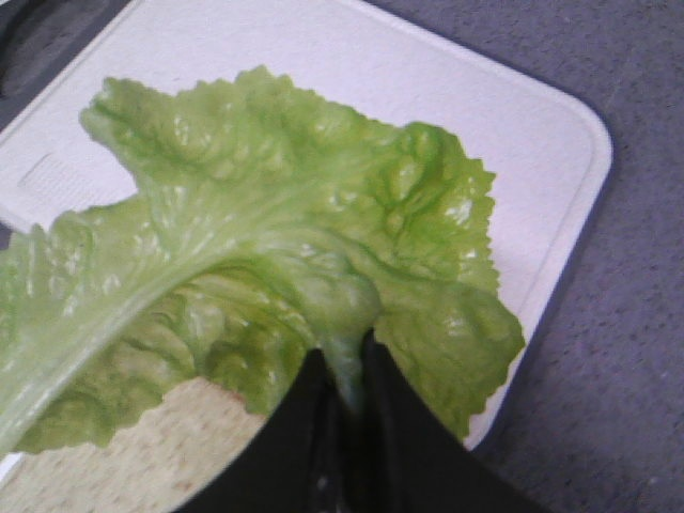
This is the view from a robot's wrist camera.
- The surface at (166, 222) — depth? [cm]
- Looks like 12.4 cm.
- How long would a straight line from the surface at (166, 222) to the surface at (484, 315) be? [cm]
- Somewhere around 8.0 cm.
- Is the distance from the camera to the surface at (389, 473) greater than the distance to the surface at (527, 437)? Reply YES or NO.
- NO
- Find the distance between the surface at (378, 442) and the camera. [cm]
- That's 8.1 cm.
